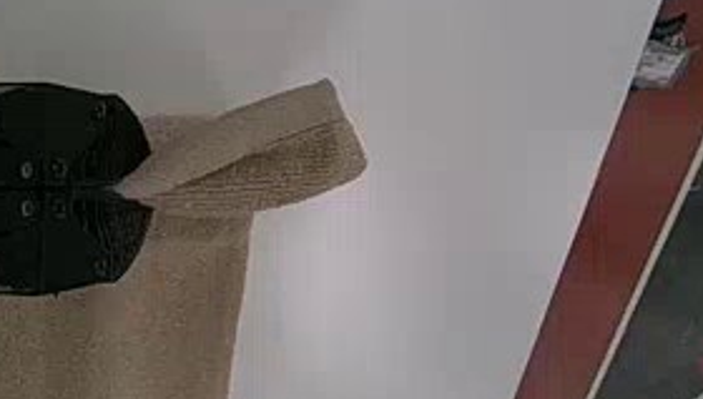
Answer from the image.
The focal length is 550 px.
Estimate how far the point at (601, 355) lies from the point at (618, 176) in the physical scene.
(A) 1.15 m
(B) 2.25 m
(A)
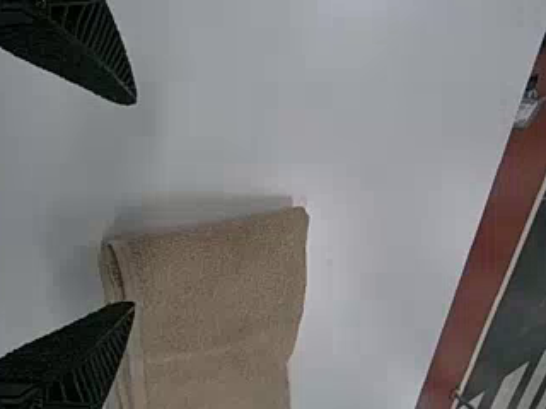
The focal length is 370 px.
Estimate how far the point at (517, 311) lies from the point at (400, 84) in the physical scene.
(A) 0.88 m
(B) 3.77 m
(C) 1.82 m
(D) 7.78 m
(B)
